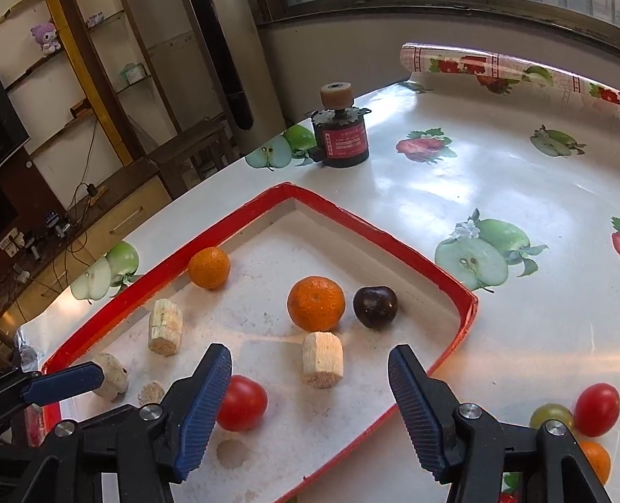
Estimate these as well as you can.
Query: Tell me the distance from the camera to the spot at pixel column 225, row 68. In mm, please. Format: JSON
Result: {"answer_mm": 1579}
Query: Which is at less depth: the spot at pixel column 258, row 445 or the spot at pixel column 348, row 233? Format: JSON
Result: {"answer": "spot at pixel column 258, row 445"}
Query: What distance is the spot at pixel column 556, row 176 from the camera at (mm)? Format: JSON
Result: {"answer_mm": 265}
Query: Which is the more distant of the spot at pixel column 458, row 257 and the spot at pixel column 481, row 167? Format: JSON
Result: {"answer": "spot at pixel column 481, row 167"}
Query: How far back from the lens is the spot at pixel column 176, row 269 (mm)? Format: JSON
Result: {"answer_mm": 260}
